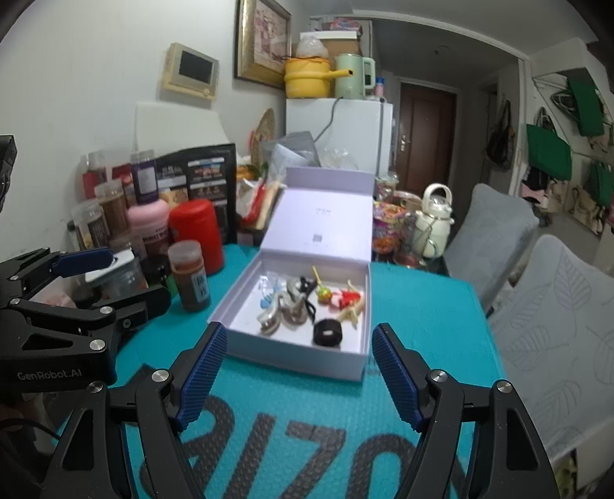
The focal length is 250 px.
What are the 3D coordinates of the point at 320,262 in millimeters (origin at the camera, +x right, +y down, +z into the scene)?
(26, 26, 481)

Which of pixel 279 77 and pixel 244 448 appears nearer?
pixel 244 448

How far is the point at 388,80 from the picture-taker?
9.741 ft

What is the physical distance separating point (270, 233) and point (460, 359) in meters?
0.443

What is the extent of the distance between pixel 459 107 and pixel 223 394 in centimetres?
417.9

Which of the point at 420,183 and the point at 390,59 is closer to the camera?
the point at 390,59

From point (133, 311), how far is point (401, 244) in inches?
21.66

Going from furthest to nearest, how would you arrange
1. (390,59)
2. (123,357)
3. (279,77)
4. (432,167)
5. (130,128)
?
(432,167) → (390,59) → (279,77) → (130,128) → (123,357)

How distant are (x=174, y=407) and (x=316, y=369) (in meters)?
0.270

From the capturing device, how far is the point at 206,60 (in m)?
0.559

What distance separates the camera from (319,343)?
1.113 feet

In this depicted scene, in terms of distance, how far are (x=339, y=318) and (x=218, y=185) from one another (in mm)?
398

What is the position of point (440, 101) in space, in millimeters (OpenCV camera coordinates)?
(2070, -2298, 2873)

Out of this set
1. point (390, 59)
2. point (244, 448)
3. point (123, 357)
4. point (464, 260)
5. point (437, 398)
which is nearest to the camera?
point (437, 398)

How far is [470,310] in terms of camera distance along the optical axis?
0.402 m

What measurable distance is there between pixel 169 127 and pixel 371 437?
788 mm

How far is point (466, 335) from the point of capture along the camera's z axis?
35.2cm

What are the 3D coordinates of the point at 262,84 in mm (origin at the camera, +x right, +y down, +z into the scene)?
(-198, -758, 929)

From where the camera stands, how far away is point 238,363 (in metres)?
0.315

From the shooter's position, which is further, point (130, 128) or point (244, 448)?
point (130, 128)

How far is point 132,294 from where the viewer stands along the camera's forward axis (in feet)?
0.355

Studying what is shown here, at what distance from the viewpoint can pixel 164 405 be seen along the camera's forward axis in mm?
59

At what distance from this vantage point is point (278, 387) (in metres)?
0.285
